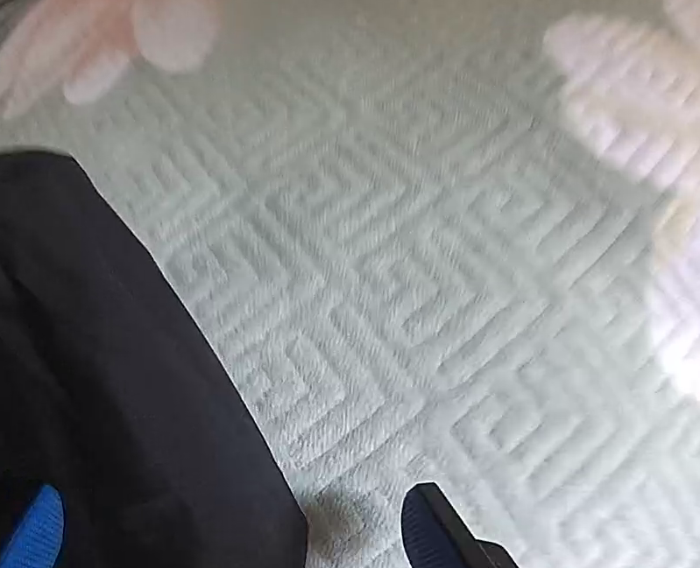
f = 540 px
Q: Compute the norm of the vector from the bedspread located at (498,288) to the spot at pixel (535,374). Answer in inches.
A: Approximately 1.1 in.
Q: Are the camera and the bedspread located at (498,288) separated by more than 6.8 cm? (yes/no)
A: Yes.
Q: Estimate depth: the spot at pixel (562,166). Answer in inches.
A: Approximately 6.9 in.
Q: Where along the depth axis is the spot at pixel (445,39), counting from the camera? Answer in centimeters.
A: Approximately 20.6 cm.
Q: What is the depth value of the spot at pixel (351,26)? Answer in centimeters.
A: Approximately 21.6 cm.
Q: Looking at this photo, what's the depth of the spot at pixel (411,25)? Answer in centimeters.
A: Approximately 21.2 cm.
